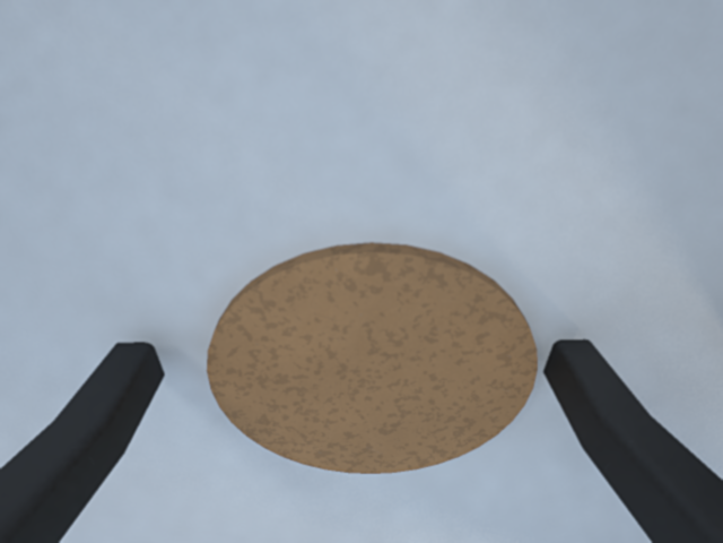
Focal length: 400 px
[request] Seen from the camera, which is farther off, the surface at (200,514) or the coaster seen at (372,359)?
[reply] The surface at (200,514), I'd say.
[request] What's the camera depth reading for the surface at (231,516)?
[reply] Estimated at 16.0cm.
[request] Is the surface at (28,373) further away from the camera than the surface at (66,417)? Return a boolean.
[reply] true
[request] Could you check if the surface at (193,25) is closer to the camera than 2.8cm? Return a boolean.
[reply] false
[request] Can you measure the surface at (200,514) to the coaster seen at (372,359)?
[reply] approx 11.4cm
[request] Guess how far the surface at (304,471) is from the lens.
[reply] Somewhere near 14.0cm.
